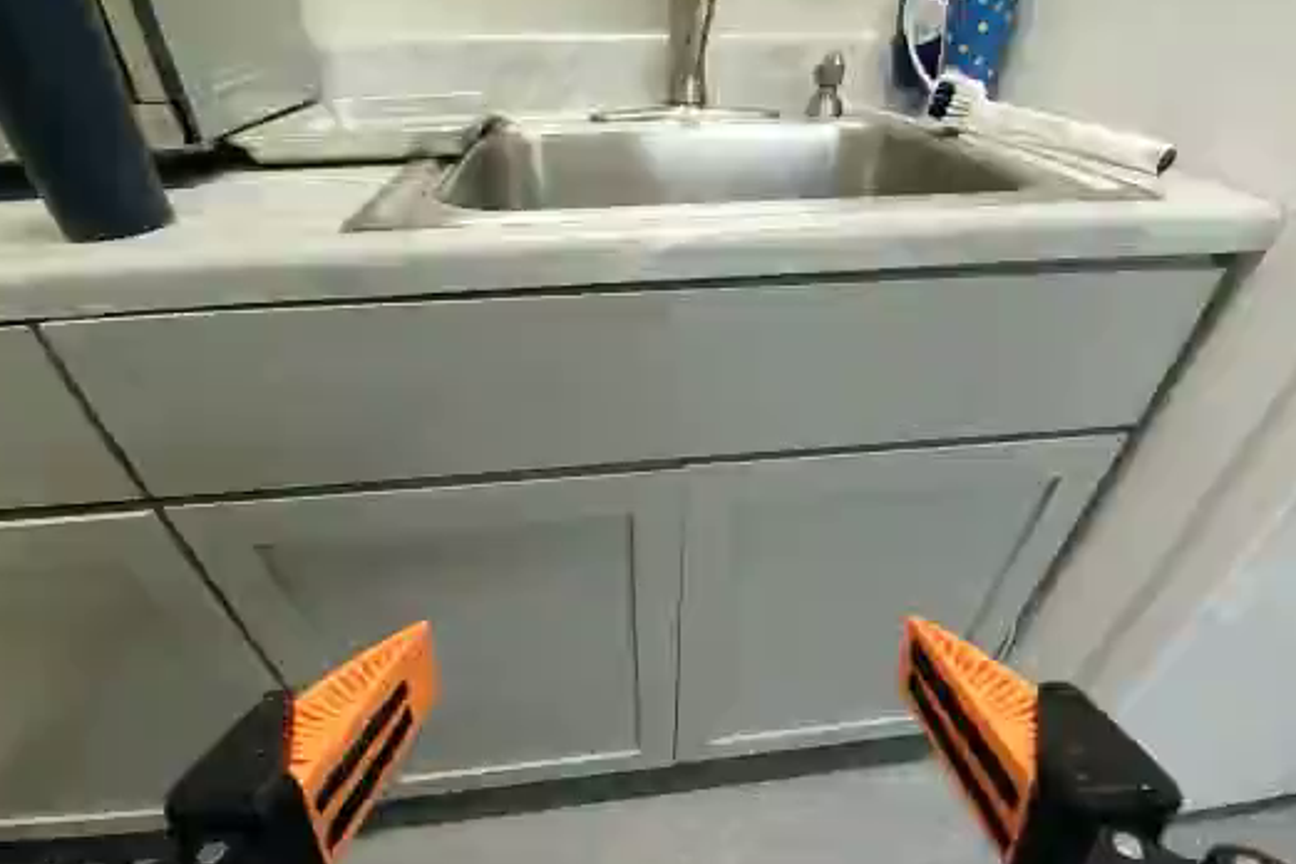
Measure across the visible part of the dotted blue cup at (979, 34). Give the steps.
Actual size ≈ 8.4 cm
Edge pixels: (946, 27), (1012, 41)
Size in the image = √((1012 - 946)² + (41 - 27)²) = 67 px
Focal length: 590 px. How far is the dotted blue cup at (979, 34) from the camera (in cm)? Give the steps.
Distance = focal length · actual size / size in the image = 590 · 8.4 / 67 = 74.0 cm
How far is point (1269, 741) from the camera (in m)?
0.76
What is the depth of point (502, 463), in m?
0.52
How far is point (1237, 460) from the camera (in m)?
0.51
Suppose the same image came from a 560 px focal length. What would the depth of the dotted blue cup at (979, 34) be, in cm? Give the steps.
Distance = focal length · actual size / size in the image = 560 · 8.4 / 67 = 70.2 cm
